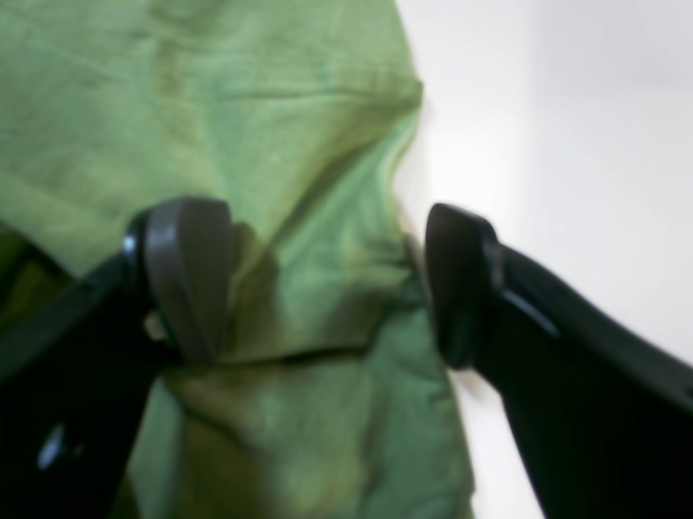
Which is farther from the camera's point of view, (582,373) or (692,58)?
(692,58)

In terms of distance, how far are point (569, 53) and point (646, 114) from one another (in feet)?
0.100

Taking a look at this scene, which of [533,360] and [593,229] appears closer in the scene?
[533,360]

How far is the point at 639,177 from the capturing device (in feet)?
0.409

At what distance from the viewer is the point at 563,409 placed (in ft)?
0.219

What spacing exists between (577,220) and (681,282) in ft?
0.117

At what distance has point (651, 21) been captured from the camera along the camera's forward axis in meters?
0.132

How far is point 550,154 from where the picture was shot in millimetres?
124

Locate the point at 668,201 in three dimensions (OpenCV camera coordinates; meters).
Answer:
(0.098, -0.018, 0.124)

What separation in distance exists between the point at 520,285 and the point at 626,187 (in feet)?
0.250

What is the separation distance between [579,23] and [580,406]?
0.125 m

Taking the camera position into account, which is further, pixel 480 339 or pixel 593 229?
pixel 593 229

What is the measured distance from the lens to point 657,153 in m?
0.126

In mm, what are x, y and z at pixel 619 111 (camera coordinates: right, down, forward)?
(85, -46, 127)

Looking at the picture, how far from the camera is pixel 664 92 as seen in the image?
129 mm

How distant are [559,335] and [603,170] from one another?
3.25 inches

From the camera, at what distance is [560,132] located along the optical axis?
0.410ft

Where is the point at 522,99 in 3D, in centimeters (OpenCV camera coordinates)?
(5.5, -5.0, 12.6)

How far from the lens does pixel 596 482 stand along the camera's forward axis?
62mm

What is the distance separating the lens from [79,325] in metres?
0.064
